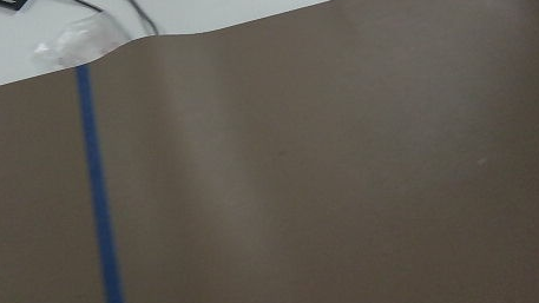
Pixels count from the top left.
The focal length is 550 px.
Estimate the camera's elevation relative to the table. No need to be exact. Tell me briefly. It's 362 mm up.
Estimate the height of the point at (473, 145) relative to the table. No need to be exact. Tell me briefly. It's 58 mm up.
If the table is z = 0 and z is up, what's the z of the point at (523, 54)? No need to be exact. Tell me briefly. Its height is 63 mm.
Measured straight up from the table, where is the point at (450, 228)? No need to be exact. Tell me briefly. Its height is 58 mm.
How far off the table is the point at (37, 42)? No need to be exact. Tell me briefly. It's 0 mm up.
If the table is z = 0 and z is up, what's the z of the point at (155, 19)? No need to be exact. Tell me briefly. Its height is 0 mm.
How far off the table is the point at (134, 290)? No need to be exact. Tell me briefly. It's 64 mm up.
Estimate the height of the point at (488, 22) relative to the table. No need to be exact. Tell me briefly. Its height is 63 mm.
